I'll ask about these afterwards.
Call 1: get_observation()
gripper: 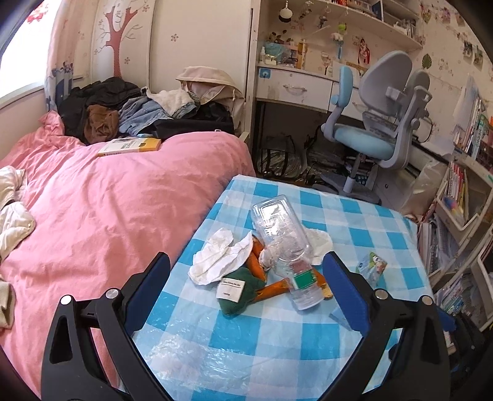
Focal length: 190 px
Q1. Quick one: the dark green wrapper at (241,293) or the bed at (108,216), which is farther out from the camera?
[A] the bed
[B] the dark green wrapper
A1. A

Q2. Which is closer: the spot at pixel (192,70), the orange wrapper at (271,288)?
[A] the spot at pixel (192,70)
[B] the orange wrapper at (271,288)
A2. B

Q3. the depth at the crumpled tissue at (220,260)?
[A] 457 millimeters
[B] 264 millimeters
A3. B

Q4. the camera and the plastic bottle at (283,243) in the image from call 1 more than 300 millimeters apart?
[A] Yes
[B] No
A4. B

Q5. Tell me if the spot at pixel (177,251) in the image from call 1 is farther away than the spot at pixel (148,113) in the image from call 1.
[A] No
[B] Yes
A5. A

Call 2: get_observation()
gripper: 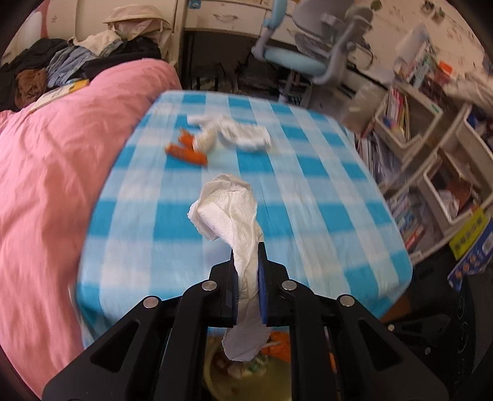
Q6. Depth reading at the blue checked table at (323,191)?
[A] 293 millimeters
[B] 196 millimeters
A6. A

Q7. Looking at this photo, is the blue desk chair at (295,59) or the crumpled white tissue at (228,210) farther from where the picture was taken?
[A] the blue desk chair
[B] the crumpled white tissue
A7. A

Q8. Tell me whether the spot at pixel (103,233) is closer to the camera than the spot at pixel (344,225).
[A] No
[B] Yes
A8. B

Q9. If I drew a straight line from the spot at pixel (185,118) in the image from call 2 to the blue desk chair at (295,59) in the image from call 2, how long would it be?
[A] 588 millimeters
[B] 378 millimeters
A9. A

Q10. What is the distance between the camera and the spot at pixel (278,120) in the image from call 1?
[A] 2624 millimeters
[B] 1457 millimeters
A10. B

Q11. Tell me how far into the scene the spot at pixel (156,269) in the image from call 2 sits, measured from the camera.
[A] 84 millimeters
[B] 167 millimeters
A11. B

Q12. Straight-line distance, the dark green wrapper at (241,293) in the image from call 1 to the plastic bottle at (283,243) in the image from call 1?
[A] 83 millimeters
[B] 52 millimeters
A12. A

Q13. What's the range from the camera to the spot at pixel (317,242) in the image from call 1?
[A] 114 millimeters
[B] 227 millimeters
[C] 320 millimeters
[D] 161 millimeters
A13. C

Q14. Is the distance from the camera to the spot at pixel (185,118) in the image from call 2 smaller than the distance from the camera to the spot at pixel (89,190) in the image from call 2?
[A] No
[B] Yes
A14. A

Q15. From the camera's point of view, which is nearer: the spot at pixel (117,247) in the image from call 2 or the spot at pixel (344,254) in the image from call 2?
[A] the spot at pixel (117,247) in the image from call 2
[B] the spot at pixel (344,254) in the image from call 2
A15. A

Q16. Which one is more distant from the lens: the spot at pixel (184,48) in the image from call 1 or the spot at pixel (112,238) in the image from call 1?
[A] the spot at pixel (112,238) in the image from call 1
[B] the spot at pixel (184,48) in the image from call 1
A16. B

